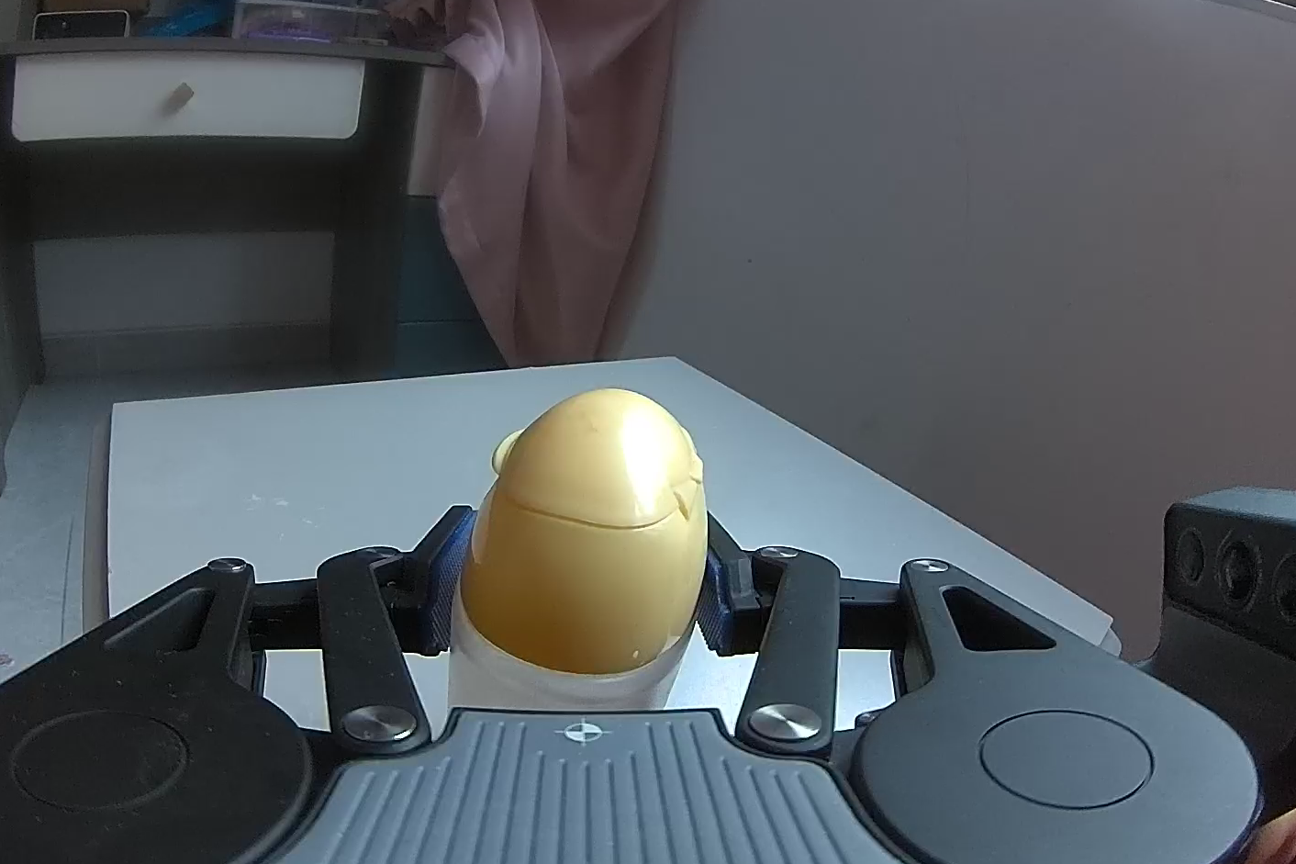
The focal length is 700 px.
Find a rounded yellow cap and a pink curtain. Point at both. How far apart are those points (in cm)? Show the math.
Rounded yellow cap: at (588, 534), depth ~ 10.0 cm
Pink curtain: at (584, 44), depth ~ 105.8 cm
Difference in the image plane ~ 55.3 cm
Depth difference = 105.8 - 10.0 = 95.8 cm
Total distance = sqrt(difference in the image plane**2 + depth difference**2) = sqrt(55.3**2 + 95.8**2) = 110.6 cm
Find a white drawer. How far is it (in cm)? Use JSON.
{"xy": [181, 109], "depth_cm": 81.4}
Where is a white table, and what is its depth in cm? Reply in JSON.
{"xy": [318, 457], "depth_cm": 32.2}
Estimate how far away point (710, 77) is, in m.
1.028
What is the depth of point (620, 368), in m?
0.511
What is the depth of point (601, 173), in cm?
113.5
